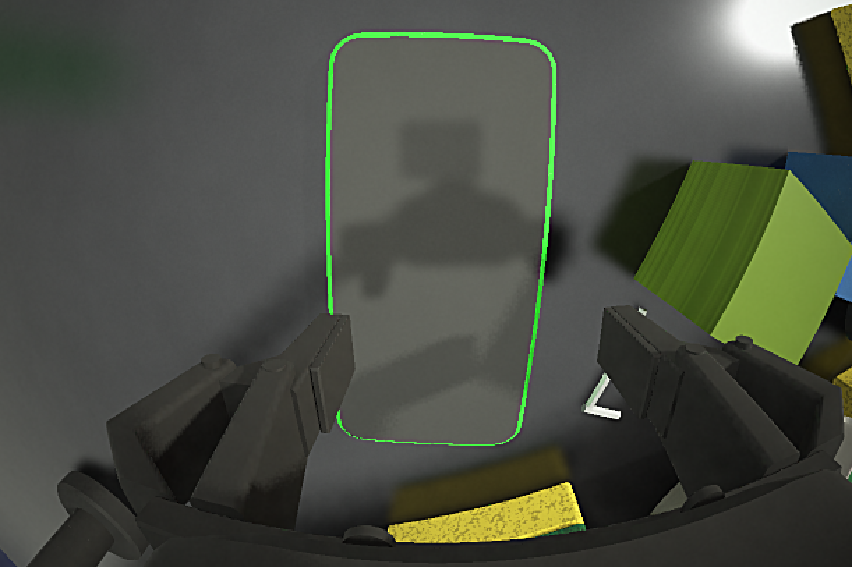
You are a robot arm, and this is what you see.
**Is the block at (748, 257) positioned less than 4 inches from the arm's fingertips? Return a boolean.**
true

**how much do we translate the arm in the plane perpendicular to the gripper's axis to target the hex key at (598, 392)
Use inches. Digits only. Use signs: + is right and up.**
(2, -2)

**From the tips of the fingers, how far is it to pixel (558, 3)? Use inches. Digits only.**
5

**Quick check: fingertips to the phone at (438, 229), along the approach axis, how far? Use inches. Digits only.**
1

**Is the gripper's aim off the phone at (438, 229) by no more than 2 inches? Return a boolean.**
true

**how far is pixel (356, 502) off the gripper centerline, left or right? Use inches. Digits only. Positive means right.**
-2

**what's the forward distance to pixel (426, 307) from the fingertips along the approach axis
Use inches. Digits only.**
1

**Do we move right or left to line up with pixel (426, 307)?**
left

